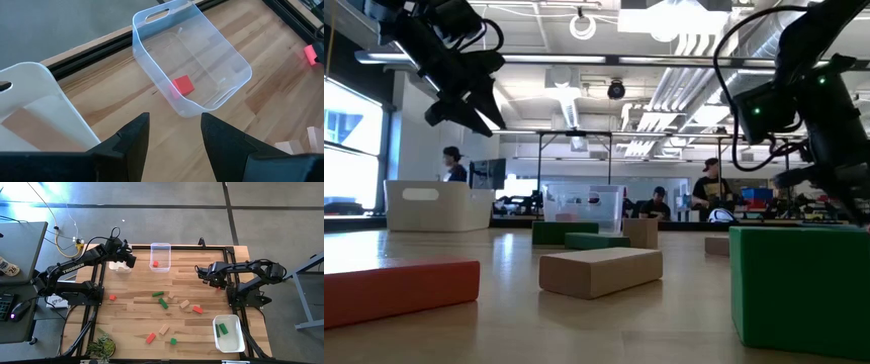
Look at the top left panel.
Aiming the end effector at the plain wood block at <290, 147> requires, in the camera image, a move down.
The forward distance from the fingertips along the tool axis to the plain wood block at <290, 147> is 160 millimeters.
The off-center distance of the plain wood block at <290, 147> from the gripper centerline is 233 millimeters to the right.
Only counting the approach direction, the red cube at <182, 85> is forward of the fingertip plane by 184 millimeters.
With respect to the fingers, the red cube at <182, 85> is located on the right.
